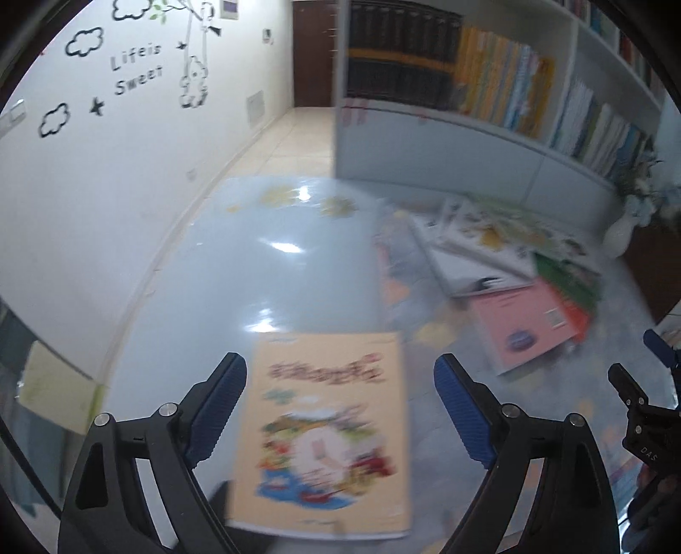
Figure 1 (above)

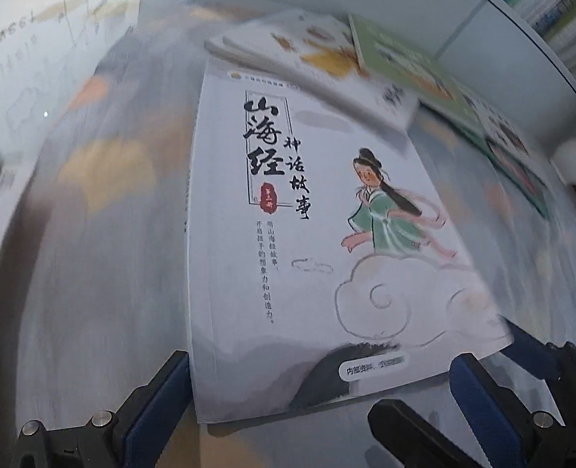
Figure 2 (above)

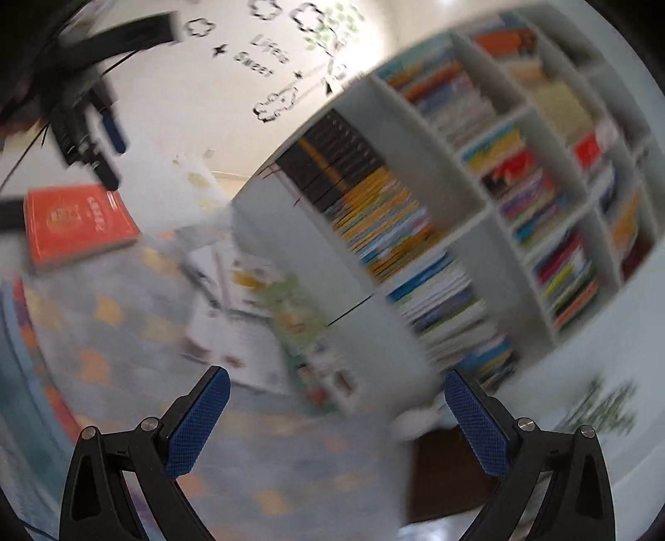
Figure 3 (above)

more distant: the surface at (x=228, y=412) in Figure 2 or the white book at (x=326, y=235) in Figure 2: the white book at (x=326, y=235) in Figure 2
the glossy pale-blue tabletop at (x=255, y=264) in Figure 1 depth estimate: 37.5 centimetres
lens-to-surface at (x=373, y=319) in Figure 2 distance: 14.2 centimetres
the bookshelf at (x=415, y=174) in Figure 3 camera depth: 76.4 centimetres
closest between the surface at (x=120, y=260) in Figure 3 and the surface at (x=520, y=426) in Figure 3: the surface at (x=520, y=426) in Figure 3
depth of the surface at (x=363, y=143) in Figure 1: 50.1 centimetres
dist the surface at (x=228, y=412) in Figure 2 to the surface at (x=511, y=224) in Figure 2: 30.0 centimetres
